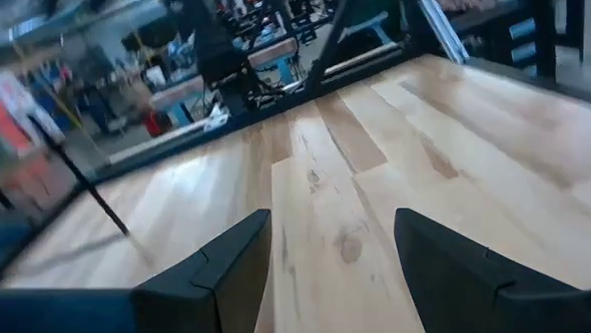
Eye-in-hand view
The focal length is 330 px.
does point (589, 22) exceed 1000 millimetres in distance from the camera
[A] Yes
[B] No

A

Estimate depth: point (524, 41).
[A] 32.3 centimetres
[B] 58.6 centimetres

B

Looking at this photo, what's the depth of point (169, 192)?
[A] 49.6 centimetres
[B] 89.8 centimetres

A

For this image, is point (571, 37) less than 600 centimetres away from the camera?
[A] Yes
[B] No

A

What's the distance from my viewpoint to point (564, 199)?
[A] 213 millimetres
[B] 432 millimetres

A

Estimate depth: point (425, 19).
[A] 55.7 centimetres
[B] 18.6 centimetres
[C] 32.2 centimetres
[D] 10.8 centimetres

A

